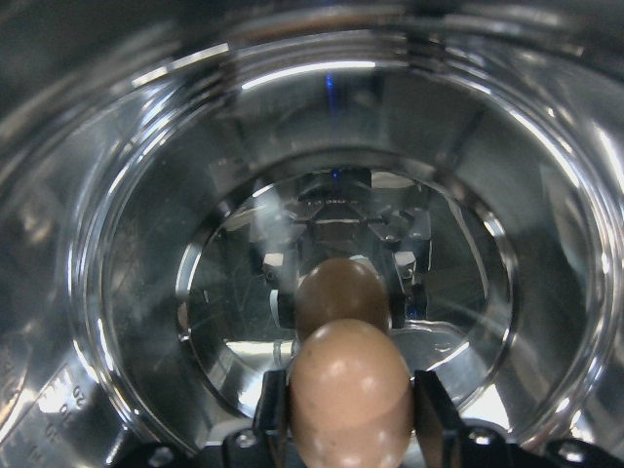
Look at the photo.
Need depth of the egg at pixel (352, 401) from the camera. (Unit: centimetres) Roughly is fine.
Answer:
19 centimetres
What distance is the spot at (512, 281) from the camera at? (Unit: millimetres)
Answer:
179 millimetres
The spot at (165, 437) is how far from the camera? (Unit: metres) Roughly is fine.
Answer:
0.18 metres
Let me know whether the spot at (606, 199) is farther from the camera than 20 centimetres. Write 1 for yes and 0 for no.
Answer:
0
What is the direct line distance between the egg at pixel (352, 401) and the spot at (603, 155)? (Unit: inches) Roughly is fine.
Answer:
5 inches
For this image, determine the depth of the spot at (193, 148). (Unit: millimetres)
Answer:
163 millimetres
